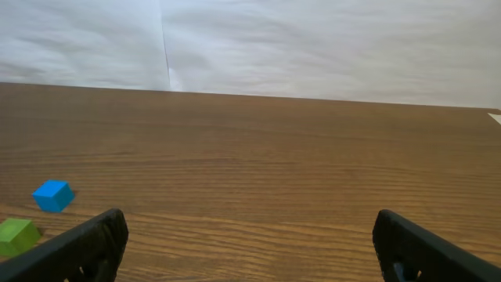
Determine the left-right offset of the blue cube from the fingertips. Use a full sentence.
Taken left-right from the claw, the blue cube is located 237 millimetres left.
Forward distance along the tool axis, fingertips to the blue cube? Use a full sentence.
Along where the gripper points, the separation between its tips and the blue cube is 160 millimetres.
